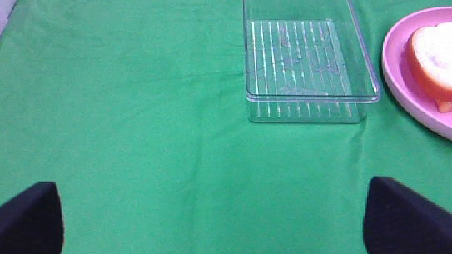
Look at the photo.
Find the left/right offset of the bread near (442, 51) relative to the tips of the gripper. Answer: Roughly 0.268 meters right.
How far ahead of your fingertips is the bread near (442, 51), counting only the way the gripper faces? Answer: About 0.357 meters, forward only.
